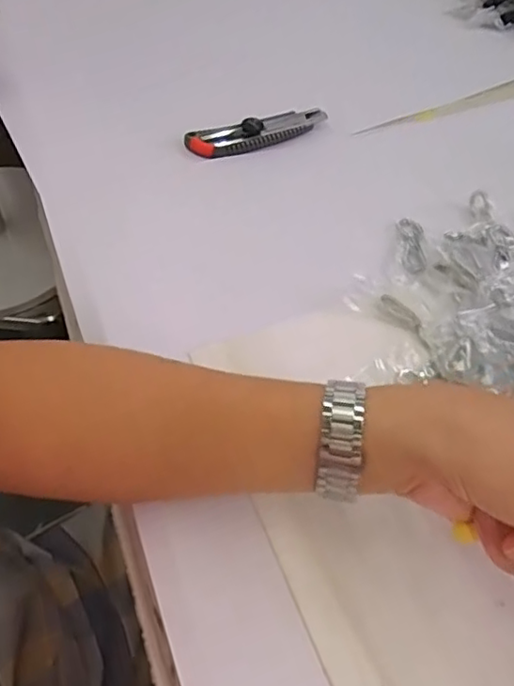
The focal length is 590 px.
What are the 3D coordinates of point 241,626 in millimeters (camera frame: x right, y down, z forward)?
(-10, 149, 356)

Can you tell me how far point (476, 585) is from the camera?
367 millimetres

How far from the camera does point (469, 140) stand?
23.91 inches

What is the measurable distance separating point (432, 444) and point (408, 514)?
0.088 metres

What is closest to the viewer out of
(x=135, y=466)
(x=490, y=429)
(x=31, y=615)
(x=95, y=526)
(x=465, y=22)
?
(x=490, y=429)

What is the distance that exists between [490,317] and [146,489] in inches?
10.88

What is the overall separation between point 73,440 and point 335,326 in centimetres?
21.9

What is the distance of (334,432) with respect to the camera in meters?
0.311

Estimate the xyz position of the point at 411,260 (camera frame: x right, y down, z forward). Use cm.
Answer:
(12.7, -7.3, 50.1)

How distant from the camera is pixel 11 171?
0.920 m

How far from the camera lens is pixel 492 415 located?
0.298 metres

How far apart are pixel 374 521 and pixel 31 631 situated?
10.53 inches

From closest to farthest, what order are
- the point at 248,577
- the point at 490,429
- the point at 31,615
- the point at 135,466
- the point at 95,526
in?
the point at 490,429 < the point at 135,466 < the point at 248,577 < the point at 31,615 < the point at 95,526

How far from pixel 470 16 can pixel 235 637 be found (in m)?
0.784

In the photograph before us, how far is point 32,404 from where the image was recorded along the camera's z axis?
0.324 metres

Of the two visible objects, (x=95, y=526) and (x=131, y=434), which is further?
(x=95, y=526)

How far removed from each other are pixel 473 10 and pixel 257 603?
776mm

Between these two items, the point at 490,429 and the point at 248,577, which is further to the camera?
the point at 248,577

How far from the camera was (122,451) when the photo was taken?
325 millimetres

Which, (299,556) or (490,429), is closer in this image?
(490,429)

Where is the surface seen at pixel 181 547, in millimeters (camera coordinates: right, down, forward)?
(-45, 113, 365)

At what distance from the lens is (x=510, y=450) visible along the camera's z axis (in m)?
0.295

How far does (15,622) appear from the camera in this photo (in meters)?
0.459
